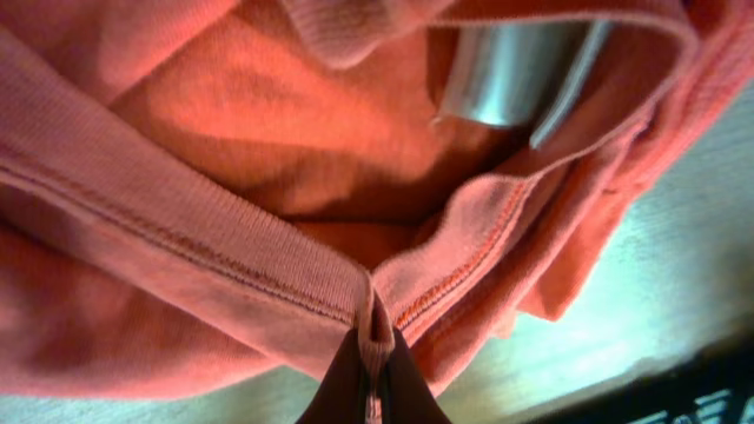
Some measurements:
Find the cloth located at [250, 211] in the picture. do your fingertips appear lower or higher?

Lower.

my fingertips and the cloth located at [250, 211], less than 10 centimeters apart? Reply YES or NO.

YES.

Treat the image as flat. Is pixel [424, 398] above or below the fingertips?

Below.

